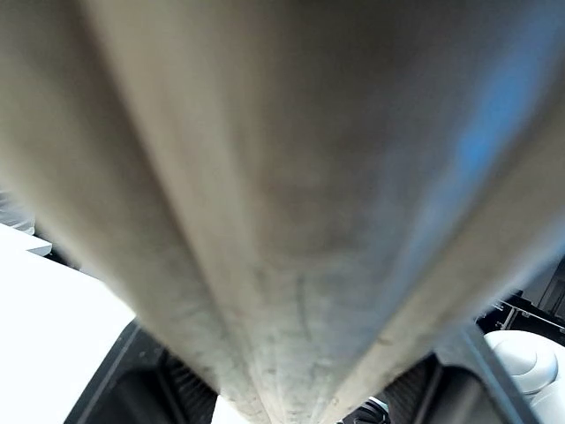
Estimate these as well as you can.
Q: How far away from the viewer does the spot at pixel (88, 49) sit?
Options: 5.9 centimeters | 10.8 centimeters
A: 5.9 centimeters
Q: Find the real distance, not the image one, between the spot at pixel (46, 308) and the spot at pixel (346, 218).
Options: 62.0 centimeters | 124.8 centimeters
A: 62.0 centimeters
Q: What distance separates the spot at pixel (214, 269) from the camera?
Options: 11.7 centimeters | 8.2 centimeters | 5.7 centimeters | 16.7 centimeters
A: 5.7 centimeters
Q: For this photo, is the spot at pixel (11, 134) or the spot at pixel (26, 406) closer to the camera?
Options: the spot at pixel (11, 134) | the spot at pixel (26, 406)
A: the spot at pixel (11, 134)
Q: Tell me the depth offset from the spot at pixel (346, 218) to the spot at pixel (46, 308).
Options: 41.3 centimeters | 90.8 centimeters
A: 41.3 centimeters
Q: How far is the spot at pixel (418, 278) from where the picture was taken?
Options: 10.4 centimeters | 5.5 centimeters | 36.9 centimeters | 19.6 centimeters
A: 5.5 centimeters
